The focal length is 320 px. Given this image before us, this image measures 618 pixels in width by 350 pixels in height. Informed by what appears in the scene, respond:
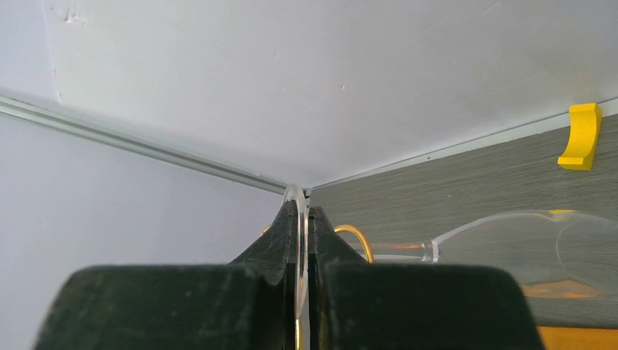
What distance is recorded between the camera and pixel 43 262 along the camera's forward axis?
1.966 feet

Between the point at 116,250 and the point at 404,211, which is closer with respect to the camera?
the point at 404,211

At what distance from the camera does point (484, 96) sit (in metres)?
0.410

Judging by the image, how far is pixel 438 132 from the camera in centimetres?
51.4

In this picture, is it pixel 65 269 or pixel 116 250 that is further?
pixel 116 250

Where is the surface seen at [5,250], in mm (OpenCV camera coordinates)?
(-558, 136, 571)

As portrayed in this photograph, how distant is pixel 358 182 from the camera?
0.718 meters

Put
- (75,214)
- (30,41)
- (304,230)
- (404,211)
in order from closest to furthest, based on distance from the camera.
(304,230) → (30,41) → (404,211) → (75,214)

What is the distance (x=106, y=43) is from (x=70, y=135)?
0.352m

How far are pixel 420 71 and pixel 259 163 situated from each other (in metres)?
0.479

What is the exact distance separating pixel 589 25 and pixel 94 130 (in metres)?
0.813

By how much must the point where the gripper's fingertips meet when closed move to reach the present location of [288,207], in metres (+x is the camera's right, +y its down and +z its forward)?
(-0.006, -0.003, -0.013)

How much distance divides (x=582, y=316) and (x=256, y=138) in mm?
547

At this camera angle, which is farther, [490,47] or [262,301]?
[490,47]

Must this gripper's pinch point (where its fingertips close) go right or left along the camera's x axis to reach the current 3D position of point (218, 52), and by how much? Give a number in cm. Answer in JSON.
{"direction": "left", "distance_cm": 11.5}

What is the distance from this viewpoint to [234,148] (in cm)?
69.6

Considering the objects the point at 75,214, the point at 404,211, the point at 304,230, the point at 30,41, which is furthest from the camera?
the point at 75,214

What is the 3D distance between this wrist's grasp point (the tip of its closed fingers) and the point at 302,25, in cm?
26.2

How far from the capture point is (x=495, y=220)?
43.3cm

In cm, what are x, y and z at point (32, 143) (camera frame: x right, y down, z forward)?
(-55.3, -6.5, 62.0)

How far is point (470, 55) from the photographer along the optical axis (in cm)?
34.7

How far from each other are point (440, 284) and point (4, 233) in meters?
0.797

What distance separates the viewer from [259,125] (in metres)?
0.574

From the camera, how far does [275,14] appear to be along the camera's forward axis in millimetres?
331

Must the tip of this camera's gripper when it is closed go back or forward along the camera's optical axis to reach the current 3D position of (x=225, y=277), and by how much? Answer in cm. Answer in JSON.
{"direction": "back", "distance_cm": 11.6}

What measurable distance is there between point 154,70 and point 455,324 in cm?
51.7

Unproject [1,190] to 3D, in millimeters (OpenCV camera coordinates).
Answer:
(-576, 28, 583)
